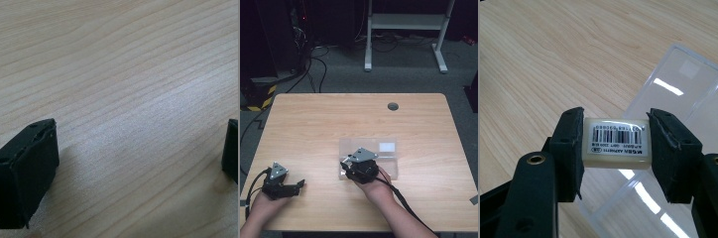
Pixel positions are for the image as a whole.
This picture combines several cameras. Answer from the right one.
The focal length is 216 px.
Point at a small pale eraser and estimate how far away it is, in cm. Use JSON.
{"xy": [617, 143], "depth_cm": 9.5}
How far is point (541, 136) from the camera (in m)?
0.19
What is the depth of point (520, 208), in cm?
5.2
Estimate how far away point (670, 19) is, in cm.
33.2
